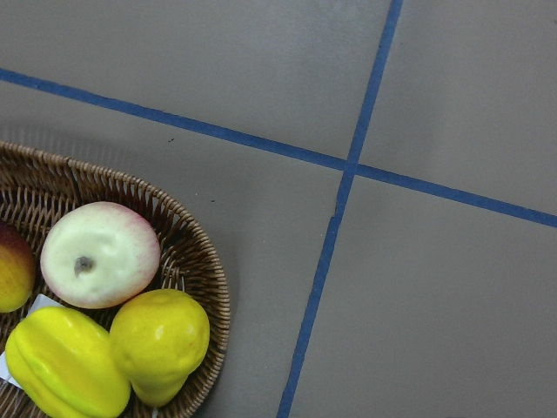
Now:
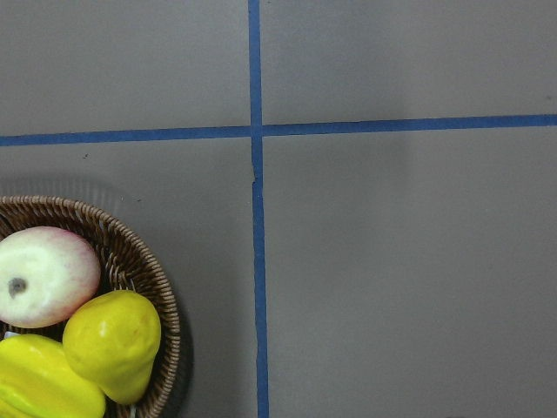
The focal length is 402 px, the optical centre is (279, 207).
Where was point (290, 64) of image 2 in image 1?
[403, 112]
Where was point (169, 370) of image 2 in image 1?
[204, 385]
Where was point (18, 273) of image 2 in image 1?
[89, 252]
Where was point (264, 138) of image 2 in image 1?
[356, 176]
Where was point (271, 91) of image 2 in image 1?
[377, 132]
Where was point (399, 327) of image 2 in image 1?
[430, 400]
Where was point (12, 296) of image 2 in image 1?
[76, 274]
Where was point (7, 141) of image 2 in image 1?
[94, 99]
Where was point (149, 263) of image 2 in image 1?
[216, 273]
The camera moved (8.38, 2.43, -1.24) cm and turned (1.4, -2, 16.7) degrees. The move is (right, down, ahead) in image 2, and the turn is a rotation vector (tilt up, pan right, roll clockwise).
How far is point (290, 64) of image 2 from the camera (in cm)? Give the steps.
In image 1: (403, 112)
Lens distortion: small
Corrected for the turn = (403, 112) rotated by (-1.4, 2, -16.7) degrees = (386, 88)
Shift in x = 386 - 290 = 96 px
Pixels from centre = 386 - 279 = 107 px
Depth = (focal length * move right - pixels from centre * move ahead) / shift = (402 * 8.38 - 107 * (-1.24)) / 96 = (3368.76 - (-132.68)) / 96 = 3501.44 / 96 = 36.5 cm
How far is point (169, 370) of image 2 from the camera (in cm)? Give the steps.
In image 1: (204, 385)
Lens distortion: small
Corrected for the turn = (204, 385) rotated by (-1.4, 2, -16.7) degrees = (273, 408)
Shift in x = 273 - 169 = 104 px
Pixels from centre = 273 - 279 = -6 px
Depth = (focal length * move right - pixels from centre * move ahead) / shift = (402 * 8.38 - (-6) * (-1.24)) / 104 = (3368.76 - 7.44) / 104 = 3361.32 / 104 = 32.3 cm
